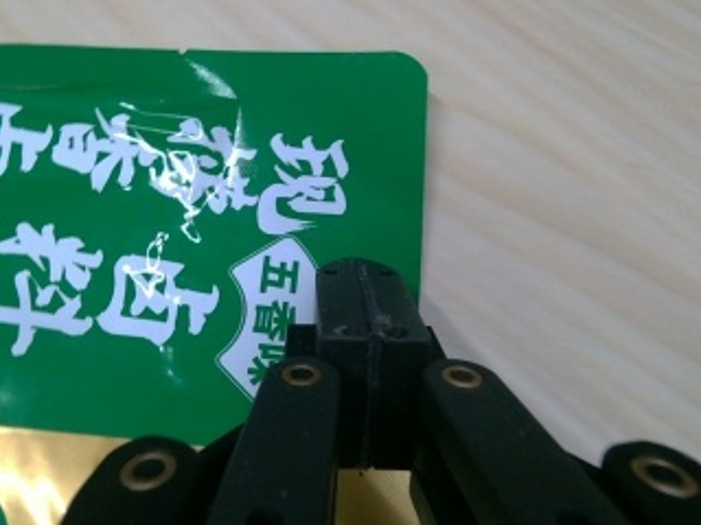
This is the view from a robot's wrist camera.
depth of the spot at (533, 132): 5.7 inches
the spot at (415, 246) distance from viewpoint: 5.0 inches
depth reading for the spot at (686, 259): 5.2 inches
